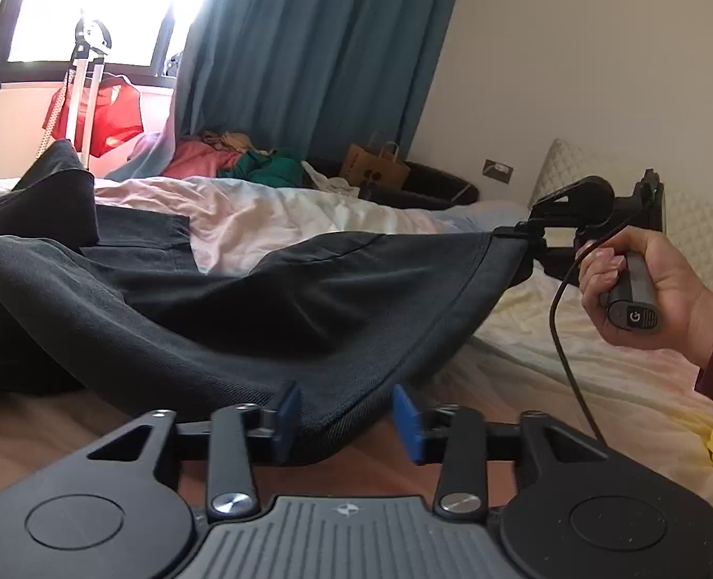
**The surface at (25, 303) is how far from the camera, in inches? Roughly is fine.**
6

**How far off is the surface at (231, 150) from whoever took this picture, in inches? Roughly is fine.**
61

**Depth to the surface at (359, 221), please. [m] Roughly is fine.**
0.81

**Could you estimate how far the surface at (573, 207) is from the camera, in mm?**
348

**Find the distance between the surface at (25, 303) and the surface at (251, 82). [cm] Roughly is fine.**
180

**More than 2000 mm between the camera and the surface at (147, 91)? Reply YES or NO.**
NO

